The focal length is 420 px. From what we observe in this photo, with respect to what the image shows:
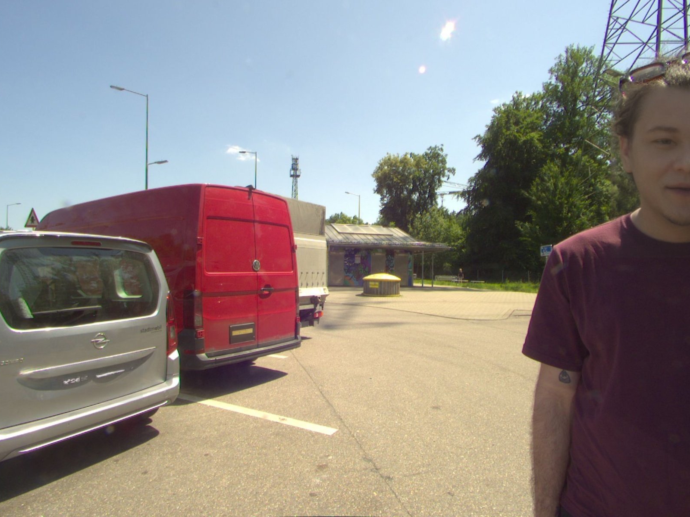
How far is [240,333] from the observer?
17.2ft

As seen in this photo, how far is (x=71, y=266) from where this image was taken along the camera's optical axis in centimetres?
312

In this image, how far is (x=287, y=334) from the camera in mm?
5966

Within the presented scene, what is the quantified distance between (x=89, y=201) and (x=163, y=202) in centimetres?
202

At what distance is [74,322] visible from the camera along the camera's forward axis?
10.1 ft

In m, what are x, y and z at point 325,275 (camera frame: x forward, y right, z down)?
(9.51, -0.45, 0.37)

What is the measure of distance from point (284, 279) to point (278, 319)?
57 centimetres

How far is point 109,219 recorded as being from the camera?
19.4 feet

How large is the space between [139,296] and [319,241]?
5677mm

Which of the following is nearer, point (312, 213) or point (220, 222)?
point (220, 222)

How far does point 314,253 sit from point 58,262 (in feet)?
20.5

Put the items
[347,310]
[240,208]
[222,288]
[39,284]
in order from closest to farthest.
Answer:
1. [39,284]
2. [222,288]
3. [240,208]
4. [347,310]

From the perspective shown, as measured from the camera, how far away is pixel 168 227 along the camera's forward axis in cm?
515

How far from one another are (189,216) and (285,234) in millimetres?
1489

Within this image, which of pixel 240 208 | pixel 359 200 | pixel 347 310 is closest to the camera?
pixel 240 208

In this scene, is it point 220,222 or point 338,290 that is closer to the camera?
point 220,222

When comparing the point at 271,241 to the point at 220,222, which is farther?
the point at 271,241

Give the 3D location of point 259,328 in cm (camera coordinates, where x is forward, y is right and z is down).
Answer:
(547, -112, 88)

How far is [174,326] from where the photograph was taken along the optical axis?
12.3ft

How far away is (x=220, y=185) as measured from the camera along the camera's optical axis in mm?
5151

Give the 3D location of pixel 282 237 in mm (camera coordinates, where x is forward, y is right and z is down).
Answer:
(5975, -897, -283)

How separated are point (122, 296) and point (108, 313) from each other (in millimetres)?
423

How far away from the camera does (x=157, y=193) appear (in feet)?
17.6
